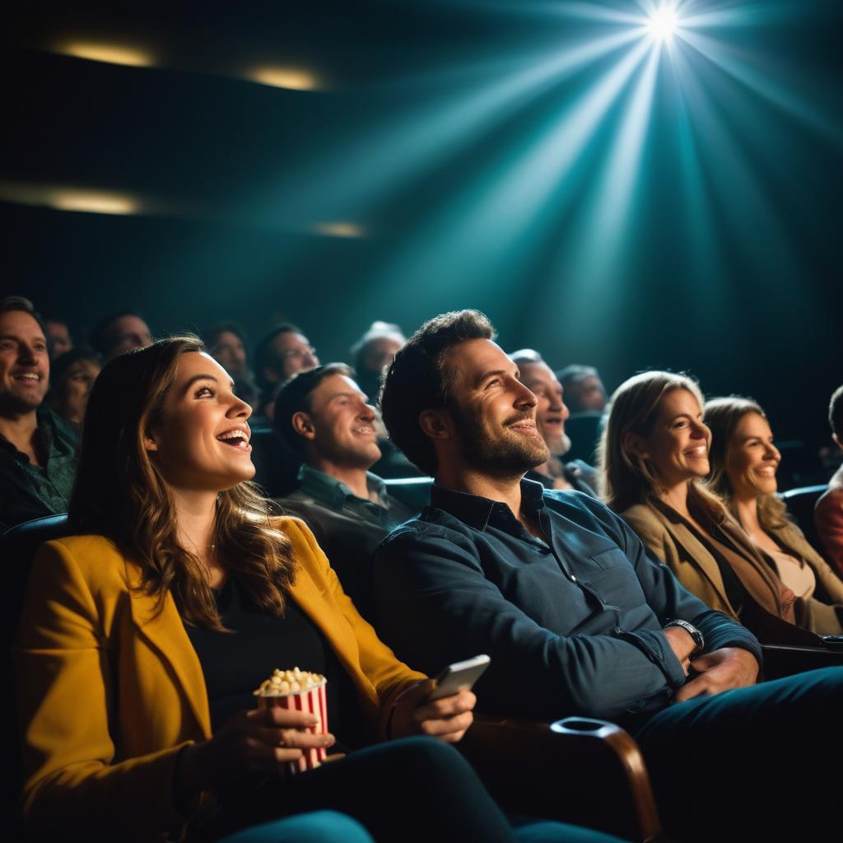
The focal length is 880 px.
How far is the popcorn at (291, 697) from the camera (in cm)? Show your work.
Edge pixels: (294, 667), (294, 772)
Physical size ≈ 11.8 cm
Size in pixels = 772 - 667 = 105 px
Distance from the camera = focal length * physical size / size in pixels = 880 * 11.8 / 105 = 98.9 cm
